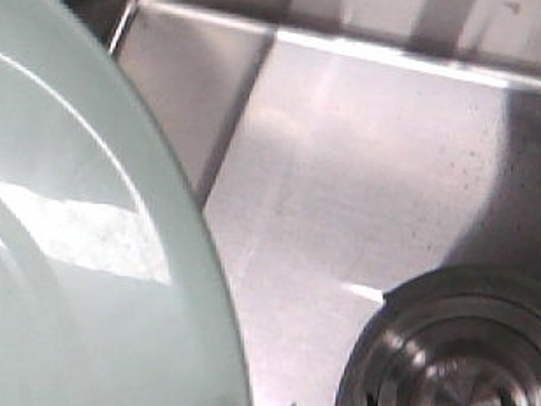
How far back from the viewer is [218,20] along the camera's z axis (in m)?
0.511

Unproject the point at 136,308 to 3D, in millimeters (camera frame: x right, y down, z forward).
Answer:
(-22, 18, 144)

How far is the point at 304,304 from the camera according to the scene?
1.437ft

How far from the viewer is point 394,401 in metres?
0.411

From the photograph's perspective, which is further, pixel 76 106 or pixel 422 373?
pixel 422 373

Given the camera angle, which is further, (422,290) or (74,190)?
(422,290)

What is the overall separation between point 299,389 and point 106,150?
298mm

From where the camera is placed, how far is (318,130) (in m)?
0.466

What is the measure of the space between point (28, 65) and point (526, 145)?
315 mm

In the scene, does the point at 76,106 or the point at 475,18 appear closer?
the point at 76,106

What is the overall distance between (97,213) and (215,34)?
0.375 meters

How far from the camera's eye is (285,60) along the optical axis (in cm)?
48.7

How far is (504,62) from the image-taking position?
0.425m

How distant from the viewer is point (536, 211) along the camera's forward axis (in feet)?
1.367

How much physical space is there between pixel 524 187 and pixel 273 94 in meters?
0.146

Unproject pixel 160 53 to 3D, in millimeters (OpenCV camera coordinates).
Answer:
(-64, -88, 520)

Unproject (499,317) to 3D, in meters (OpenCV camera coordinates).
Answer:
(0.108, 0.054, 0.410)

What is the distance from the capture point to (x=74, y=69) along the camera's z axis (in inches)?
5.90

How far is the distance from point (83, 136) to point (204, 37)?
0.371 meters

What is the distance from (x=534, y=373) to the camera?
39.9 centimetres

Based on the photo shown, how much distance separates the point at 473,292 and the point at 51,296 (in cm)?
30.0
